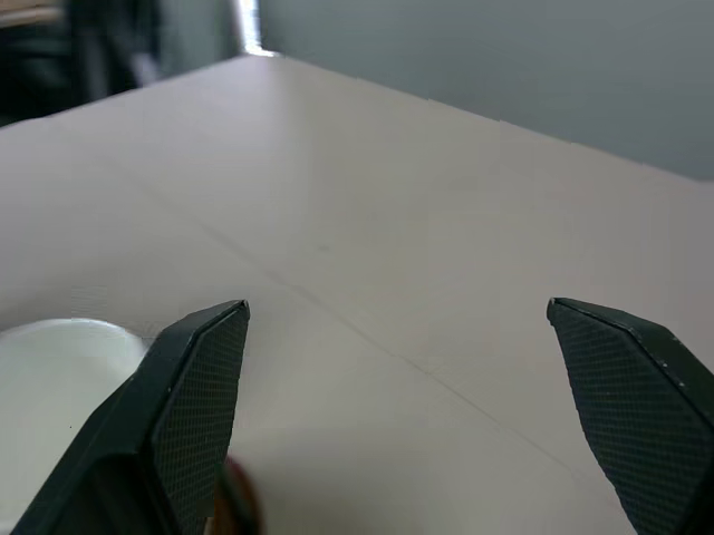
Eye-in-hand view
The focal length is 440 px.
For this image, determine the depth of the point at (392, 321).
34.1 centimeters
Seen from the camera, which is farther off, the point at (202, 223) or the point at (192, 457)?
the point at (202, 223)
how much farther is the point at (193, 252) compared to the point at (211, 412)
33.0 centimeters
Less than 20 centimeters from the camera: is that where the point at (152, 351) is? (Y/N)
Y
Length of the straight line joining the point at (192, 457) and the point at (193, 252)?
36.2 centimeters
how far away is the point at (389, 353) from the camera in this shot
31.9 centimeters
